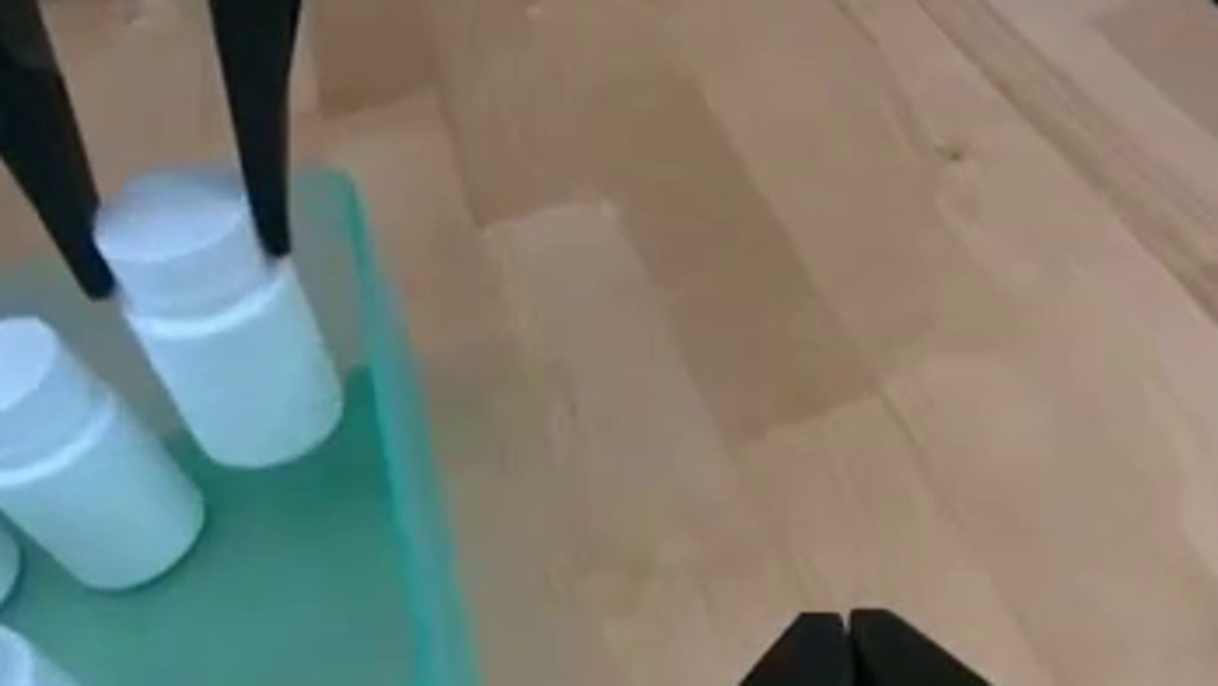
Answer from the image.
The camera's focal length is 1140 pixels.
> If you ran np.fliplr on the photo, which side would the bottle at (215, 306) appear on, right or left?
right
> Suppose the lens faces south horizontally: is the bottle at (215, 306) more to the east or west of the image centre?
east
